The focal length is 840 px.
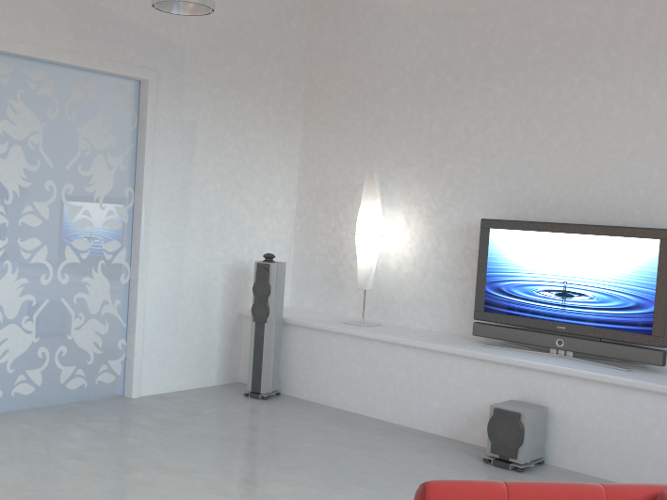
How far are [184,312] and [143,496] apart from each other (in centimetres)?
264

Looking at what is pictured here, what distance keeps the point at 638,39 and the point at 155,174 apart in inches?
142

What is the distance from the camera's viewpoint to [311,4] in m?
7.65

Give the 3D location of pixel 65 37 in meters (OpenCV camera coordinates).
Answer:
(-1.88, -1.49, 5.77)

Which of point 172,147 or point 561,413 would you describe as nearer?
point 561,413

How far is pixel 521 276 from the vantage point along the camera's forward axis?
19.8ft

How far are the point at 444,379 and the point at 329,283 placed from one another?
180 centimetres

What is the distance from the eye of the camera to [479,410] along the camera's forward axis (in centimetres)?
584

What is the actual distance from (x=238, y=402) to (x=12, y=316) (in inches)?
73.8

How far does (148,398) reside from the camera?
254 inches

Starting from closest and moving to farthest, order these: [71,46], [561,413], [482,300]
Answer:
[561,413]
[71,46]
[482,300]

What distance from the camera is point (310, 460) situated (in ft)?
16.9

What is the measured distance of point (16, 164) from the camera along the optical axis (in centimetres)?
564

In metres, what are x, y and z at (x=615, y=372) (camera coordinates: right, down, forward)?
(1.76, 0.77, 5.36)

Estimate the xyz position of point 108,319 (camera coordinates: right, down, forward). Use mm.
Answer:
(-1730, 537, 6332)

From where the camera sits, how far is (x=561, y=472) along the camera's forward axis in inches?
211

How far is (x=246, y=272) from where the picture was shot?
731 cm

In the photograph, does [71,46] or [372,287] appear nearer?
[71,46]

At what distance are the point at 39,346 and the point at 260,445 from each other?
1.81 meters

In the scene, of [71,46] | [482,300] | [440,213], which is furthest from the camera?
[440,213]

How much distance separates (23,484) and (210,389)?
2.73m

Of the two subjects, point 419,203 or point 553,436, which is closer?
point 553,436

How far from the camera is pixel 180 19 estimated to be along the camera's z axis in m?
6.54
